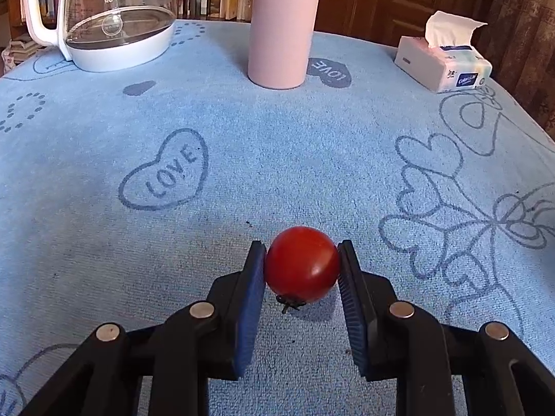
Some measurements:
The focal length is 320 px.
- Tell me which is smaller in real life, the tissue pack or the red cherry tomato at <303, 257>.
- The red cherry tomato
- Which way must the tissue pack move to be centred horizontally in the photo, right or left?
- Left
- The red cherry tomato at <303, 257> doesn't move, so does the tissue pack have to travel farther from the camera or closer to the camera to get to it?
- Closer
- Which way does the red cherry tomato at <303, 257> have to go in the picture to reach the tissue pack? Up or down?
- Up
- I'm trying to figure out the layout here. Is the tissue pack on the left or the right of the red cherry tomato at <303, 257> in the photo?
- Right
